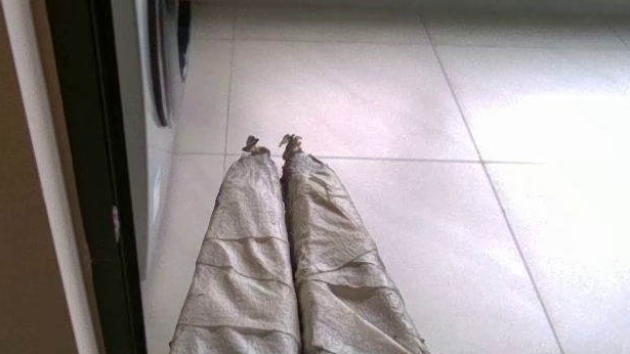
Question: Give me the depth of the spot at (472, 208).
A: 1.48 metres B: 0.85 metres C: 0.48 metres D: 0.28 metres
Answer: A: 1.48 metres

Question: Is the spot at (158, 70) further away from the camera than the spot at (465, 161)?
A: Yes B: No
Answer: B: No

Question: am i right that the spot at (468, 283) is further from camera than the spot at (117, 273)
A: No B: Yes
Answer: B: Yes

Question: Could you tell me how far apart the spot at (301, 94) and the spot at (494, 149) really are?
A: 0.12 metres B: 0.49 metres C: 0.06 metres D: 0.24 metres
Answer: B: 0.49 metres

Question: Quick check: how far is the spot at (468, 283) from the spot at (158, 70)?
A: 0.73 metres B: 1.36 metres
Answer: A: 0.73 metres

